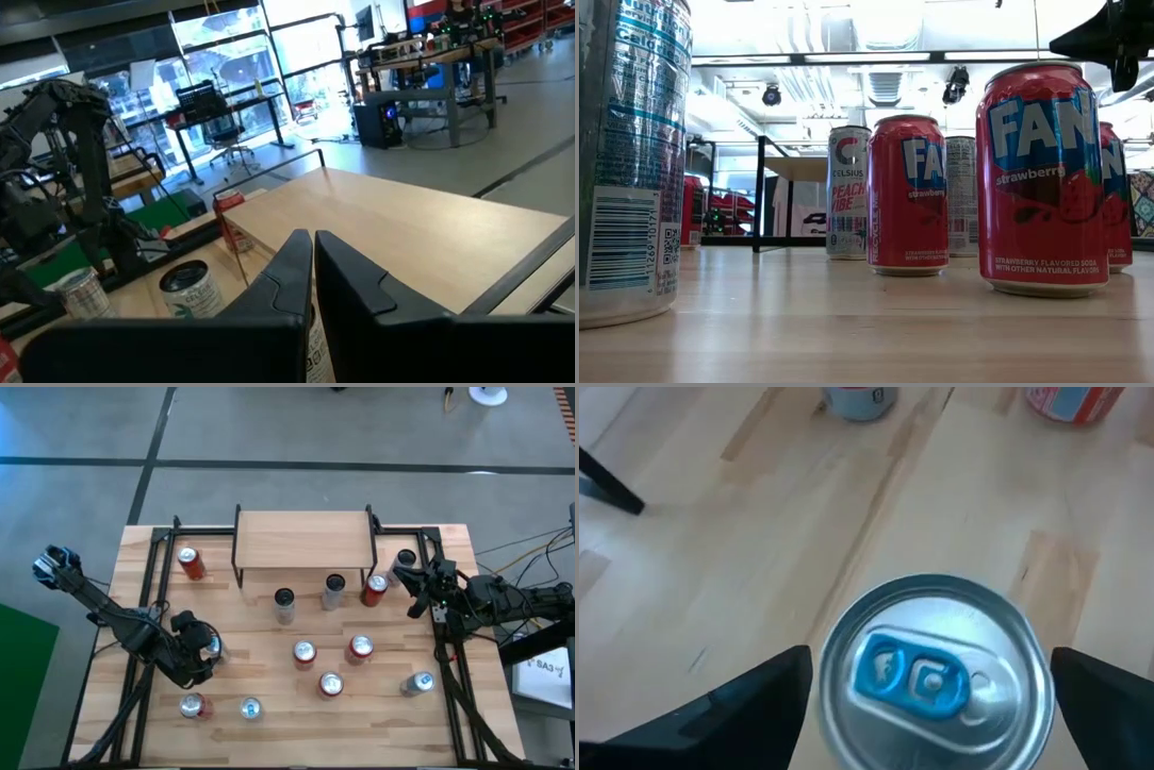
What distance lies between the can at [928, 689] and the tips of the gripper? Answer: 2.5 cm
